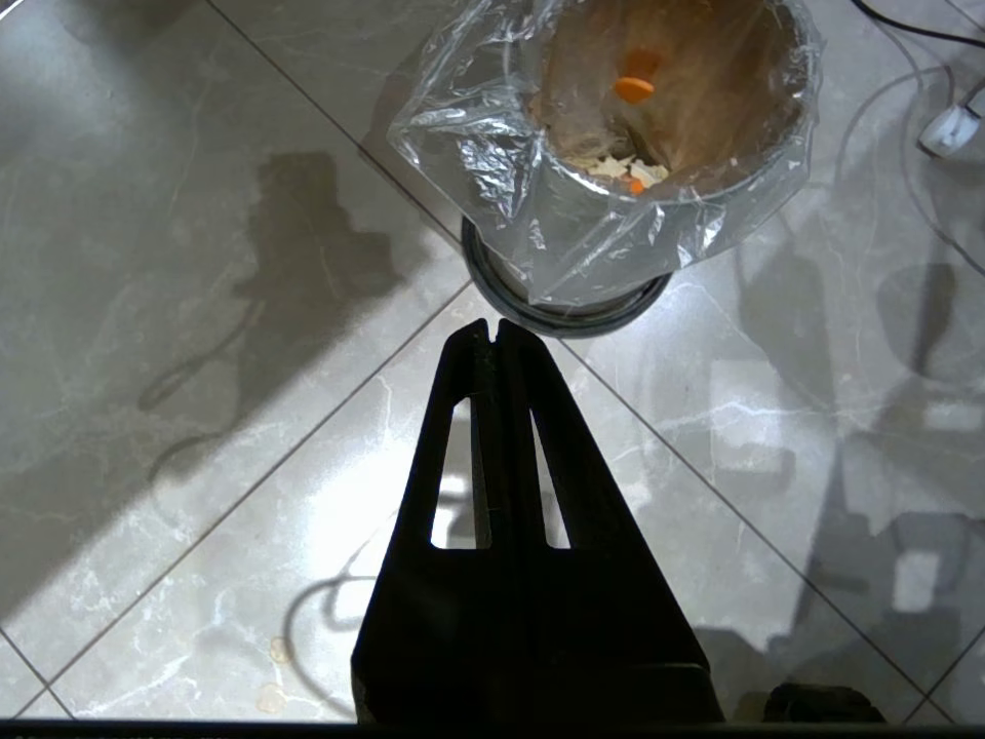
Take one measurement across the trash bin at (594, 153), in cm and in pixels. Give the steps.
Real span ~ 25.2 cm
Opposite edges: (398, 153), (810, 153)
Apparent span = 810 - 398 = 412 px
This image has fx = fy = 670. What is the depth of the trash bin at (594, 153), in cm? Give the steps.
Distance = focal length * real span / apparent span = 670 * 25.2 / 412 = 41.0 cm
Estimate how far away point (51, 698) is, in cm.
64.5
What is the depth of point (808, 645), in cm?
65.4
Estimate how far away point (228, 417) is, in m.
0.689
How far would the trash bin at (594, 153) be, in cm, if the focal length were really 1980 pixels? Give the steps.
Distance = focal length * real span / apparent span = 1980 * 25.2 / 412 = 121.1 cm
